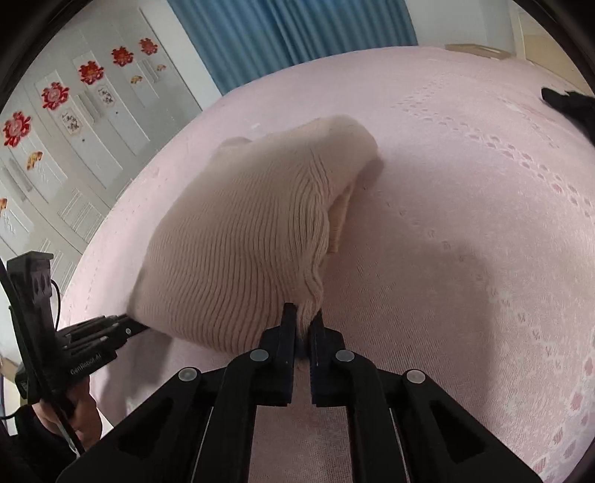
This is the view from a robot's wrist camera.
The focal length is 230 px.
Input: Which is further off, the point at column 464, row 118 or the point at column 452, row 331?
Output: That would be the point at column 464, row 118.
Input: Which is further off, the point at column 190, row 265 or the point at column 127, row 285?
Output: That would be the point at column 127, row 285.
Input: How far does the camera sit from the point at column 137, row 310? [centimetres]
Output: 15.6 centimetres, roughly.
